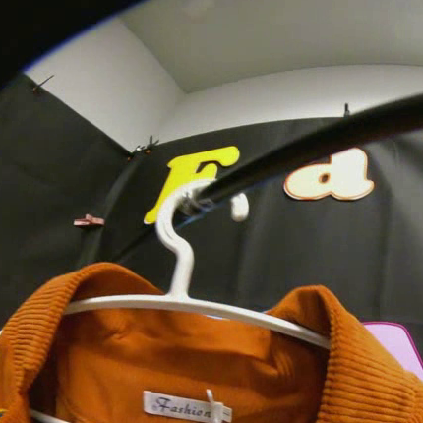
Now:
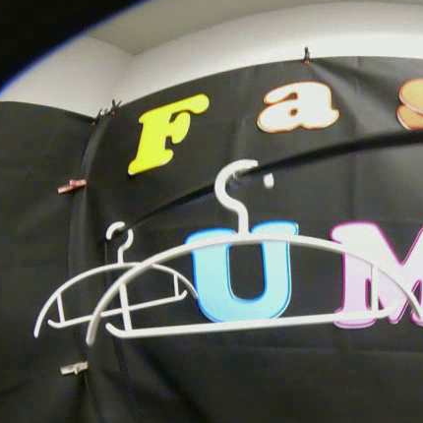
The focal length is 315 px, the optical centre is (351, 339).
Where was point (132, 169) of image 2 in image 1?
[148, 219]
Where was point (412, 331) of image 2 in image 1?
out of view
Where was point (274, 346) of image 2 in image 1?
out of view
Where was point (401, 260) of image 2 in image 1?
out of view
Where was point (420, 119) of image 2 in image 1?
out of view
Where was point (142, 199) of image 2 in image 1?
[148, 253]
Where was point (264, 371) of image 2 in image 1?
out of view
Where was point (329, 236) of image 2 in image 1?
hidden
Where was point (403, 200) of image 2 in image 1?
out of view
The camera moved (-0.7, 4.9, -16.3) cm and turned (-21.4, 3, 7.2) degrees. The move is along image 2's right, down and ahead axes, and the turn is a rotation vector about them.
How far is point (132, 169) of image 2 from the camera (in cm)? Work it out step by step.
Match in image 1: (148, 219)
Lens distortion: too large to triangulate
Depth ≈ 69.3 cm
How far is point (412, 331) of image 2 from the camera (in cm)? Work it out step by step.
Match in image 1: out of view, so can't triangulate
Depth ≈ 81.6 cm
